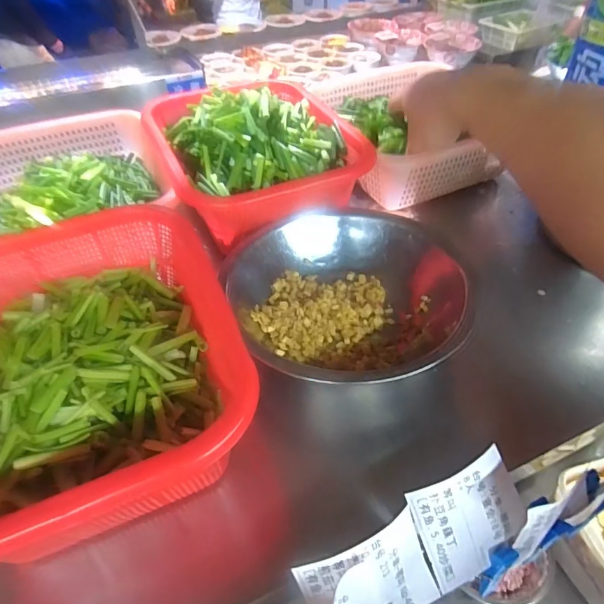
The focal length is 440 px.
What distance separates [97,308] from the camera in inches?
11.84

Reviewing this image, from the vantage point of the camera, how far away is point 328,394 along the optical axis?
1.166 ft

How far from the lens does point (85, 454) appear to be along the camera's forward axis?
9.27 inches

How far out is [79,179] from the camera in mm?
410

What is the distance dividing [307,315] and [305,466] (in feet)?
0.37

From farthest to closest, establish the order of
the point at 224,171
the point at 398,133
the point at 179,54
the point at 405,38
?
the point at 405,38 > the point at 179,54 > the point at 398,133 > the point at 224,171

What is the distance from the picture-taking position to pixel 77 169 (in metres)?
0.41

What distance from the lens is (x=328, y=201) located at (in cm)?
41.0

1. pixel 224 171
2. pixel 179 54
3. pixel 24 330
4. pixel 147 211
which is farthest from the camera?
pixel 179 54

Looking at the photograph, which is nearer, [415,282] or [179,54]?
[415,282]

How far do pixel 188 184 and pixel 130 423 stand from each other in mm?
204

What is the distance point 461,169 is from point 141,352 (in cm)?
36.1

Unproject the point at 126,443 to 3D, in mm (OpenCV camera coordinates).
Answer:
(-97, 78, 242)

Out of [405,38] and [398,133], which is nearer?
[398,133]

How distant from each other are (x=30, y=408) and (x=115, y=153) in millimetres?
350

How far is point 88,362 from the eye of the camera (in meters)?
0.28

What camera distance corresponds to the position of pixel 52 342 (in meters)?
0.28

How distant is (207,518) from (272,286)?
182 mm

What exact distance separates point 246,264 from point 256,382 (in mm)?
150

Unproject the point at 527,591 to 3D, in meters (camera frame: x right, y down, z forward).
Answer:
(0.336, 0.432, 0.646)

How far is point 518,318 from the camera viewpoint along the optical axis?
1.497 ft

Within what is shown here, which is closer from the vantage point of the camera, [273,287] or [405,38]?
[273,287]

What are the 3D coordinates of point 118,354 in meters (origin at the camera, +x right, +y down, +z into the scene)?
(-0.116, 0.033, 0.279)
